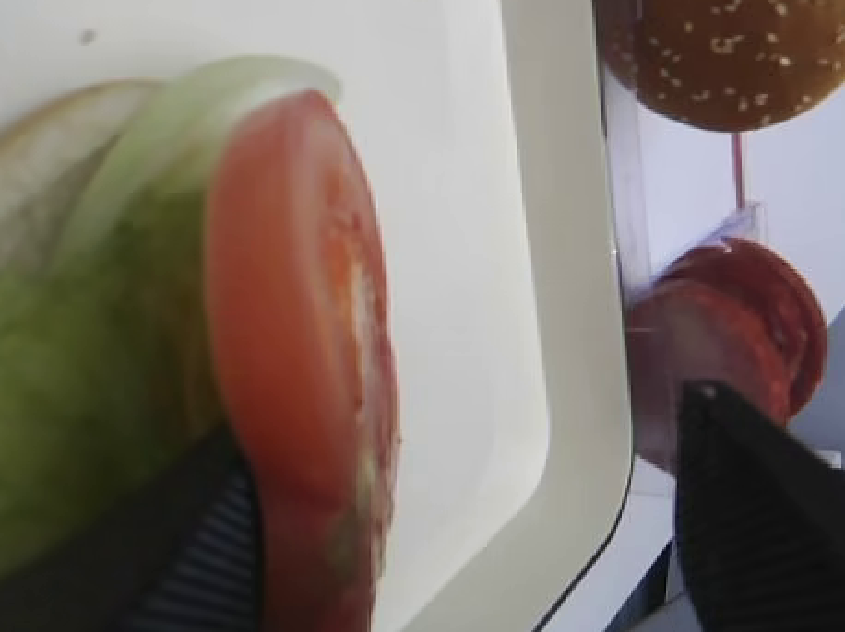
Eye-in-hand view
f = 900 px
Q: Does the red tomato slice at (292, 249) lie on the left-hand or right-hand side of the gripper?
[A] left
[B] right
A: [A] left
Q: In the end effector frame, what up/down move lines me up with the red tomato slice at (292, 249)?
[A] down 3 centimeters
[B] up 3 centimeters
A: [B] up 3 centimeters
